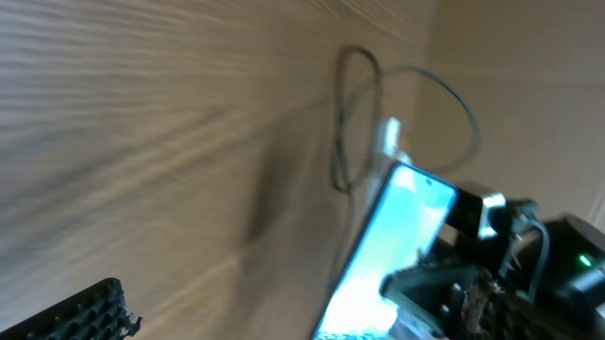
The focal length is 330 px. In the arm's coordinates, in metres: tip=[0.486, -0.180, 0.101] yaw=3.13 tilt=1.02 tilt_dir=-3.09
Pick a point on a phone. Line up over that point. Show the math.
Phone: at (414, 201)
Spot straight below the gripper: (79, 203)
Error right in the picture ≈ 0.189 m
Error up in the picture ≈ -0.047 m
Picture right, in the arm's axes = (cos(yaw), sin(yaw)) = (cos(3.13), sin(3.13)) = (-1.000, 0.012)
Picture up, in the arm's axes = (-sin(yaw), cos(yaw)) = (-0.012, -1.000)
Move = error right · picture right + error up · picture up = 0.189 · (-1.000, 0.012) + (-0.047) · (-0.012, -1.000) = (-0.188, 0.049) m
New position = tip + move = (0.486, -0.180) + (-0.188, 0.049) = (0.298, -0.131) m
Distance to move = √((-0.188)² + 0.049²) = 0.194 m
Lined up already (within 0.02 m)? 0.194 ≥ 0.02, so no
